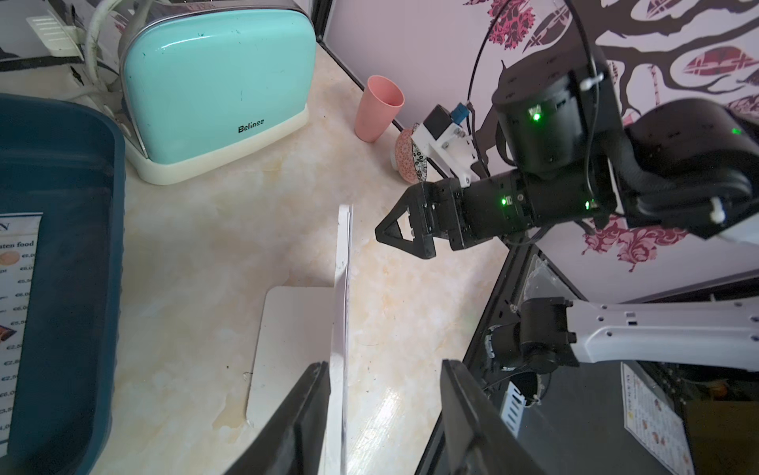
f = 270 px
Where would you grab the toaster, its left or right side, to pull it in toward the middle of the image?
Right
If a robot used the pink cup's position as its estimate of where the toaster is, which way would that estimate be off in the image, right or left?
Right
If the toaster is ranked as more distant from the camera than the pink cup, is that ranking correct or wrong?
Wrong
